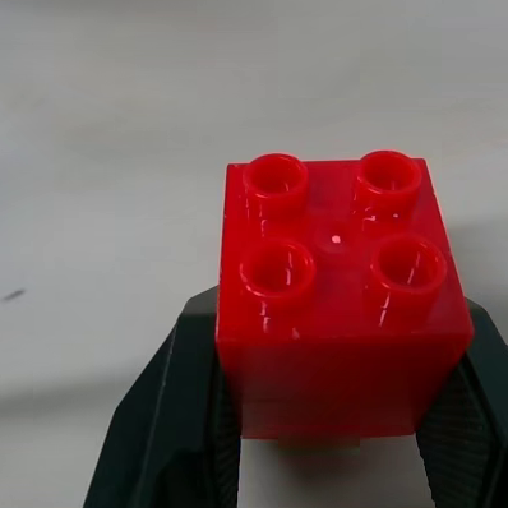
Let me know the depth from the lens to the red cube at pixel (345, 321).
6.2 cm
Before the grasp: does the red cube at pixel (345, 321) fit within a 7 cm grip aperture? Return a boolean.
true
